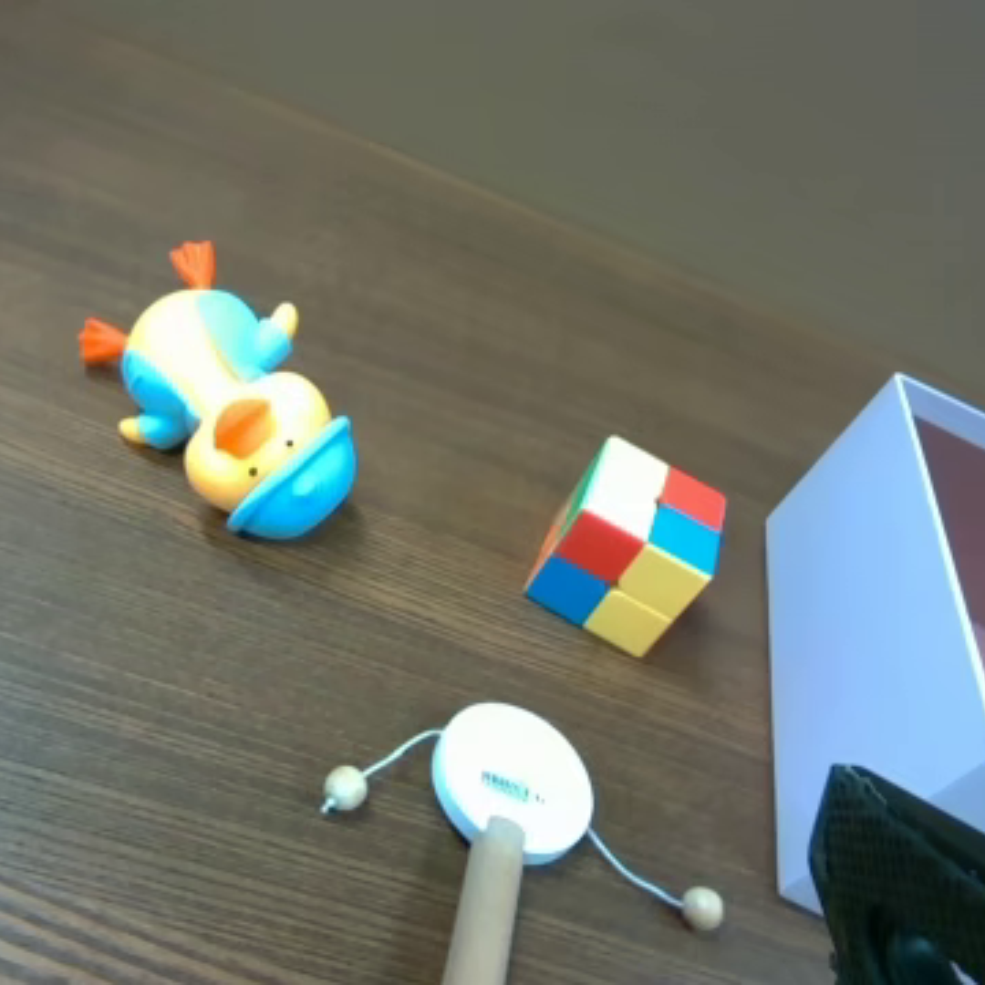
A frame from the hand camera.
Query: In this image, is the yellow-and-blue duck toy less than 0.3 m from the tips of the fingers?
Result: yes
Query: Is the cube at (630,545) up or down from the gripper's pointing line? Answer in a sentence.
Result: The gripper should go down.
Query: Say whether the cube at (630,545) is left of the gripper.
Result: no
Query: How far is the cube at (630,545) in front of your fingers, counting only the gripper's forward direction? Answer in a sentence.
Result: I'd say 0.193 m.
